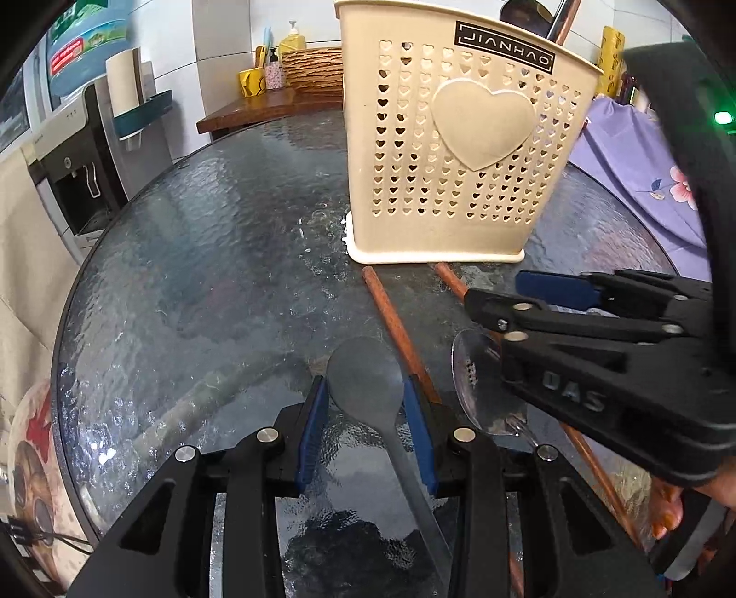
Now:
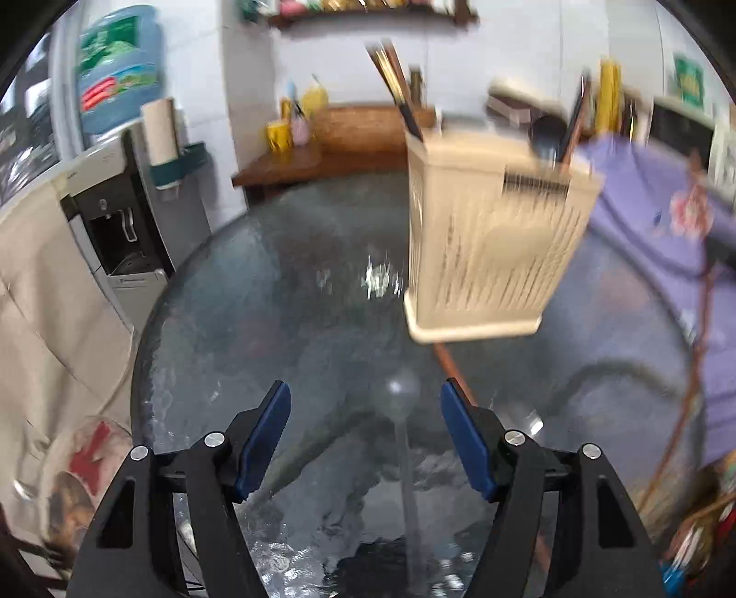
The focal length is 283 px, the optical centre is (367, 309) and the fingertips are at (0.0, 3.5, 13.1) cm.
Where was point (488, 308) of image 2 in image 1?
[453, 221]
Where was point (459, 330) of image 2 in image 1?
[415, 251]
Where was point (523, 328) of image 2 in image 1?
[503, 258]
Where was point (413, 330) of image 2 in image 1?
[352, 251]
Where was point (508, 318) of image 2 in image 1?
[482, 244]
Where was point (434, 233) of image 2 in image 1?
[360, 92]
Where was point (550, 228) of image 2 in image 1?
[533, 107]
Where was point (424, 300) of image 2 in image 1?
[358, 198]
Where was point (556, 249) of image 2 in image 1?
[543, 141]
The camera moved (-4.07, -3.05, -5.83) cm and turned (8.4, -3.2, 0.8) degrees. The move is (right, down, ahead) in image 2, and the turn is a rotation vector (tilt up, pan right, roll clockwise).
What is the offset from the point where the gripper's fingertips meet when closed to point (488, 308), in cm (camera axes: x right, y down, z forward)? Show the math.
Same point in image 1: (453, 221)
Lens distortion: too large to triangulate
Estimated depth ≈ 21.9 cm
Right of the camera ≈ 10.0 cm
Down from the camera ≈ 0.0 cm
From the fingertips = (right, down, depth) − fingertips = (10.0, 0.0, 21.9) − (0.0, 3.5, 13.1) = (10.0, -3.5, 8.8) cm
Would the fingertips close on that exact spot? no
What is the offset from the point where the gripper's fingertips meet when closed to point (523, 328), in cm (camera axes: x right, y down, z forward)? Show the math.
Same point in image 1: (503, 258)
Lens distortion: too large to triangulate
Estimated depth ≈ 24.0 cm
Right of the camera ≈ 14.9 cm
Down from the camera ≈ 1.8 cm
From the fingertips = (right, down, depth) − fingertips = (14.9, 1.8, 24.0) − (0.0, 3.5, 13.1) = (14.9, -1.7, 10.9) cm
Would the fingertips close on that exact spot? no
